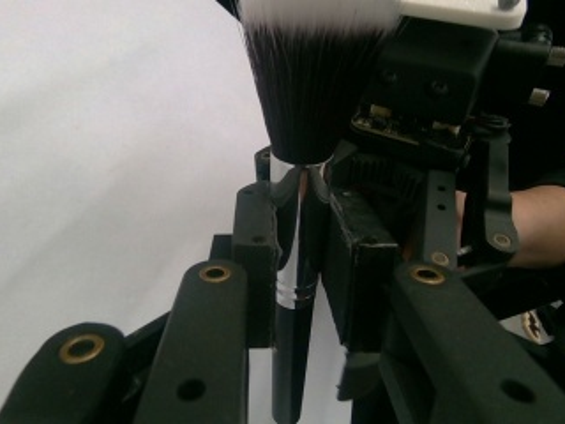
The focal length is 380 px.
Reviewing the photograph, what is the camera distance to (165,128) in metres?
0.27

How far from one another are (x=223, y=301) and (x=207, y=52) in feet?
1.15

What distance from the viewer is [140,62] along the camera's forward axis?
29.2 cm

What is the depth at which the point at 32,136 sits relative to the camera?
199 millimetres

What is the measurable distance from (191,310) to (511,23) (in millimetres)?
152

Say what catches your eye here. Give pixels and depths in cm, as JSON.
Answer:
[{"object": "dark handle", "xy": [290, 354], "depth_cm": 11.1}]

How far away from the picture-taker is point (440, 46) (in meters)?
0.14

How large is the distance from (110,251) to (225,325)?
0.15 meters

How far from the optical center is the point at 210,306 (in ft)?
0.21

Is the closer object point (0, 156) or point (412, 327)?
point (412, 327)

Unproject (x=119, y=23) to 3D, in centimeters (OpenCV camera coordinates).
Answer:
(-13.3, -15.3, 30.2)

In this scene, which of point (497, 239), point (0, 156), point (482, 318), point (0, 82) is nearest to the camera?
point (482, 318)

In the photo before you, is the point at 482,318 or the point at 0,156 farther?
the point at 0,156

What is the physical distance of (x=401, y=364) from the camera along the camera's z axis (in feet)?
0.25

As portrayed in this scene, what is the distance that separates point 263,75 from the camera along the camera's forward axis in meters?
0.08

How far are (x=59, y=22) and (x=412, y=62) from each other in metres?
0.25

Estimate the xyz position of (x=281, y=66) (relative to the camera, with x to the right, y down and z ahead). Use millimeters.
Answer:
(0, -30, 78)

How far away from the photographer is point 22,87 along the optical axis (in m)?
0.21
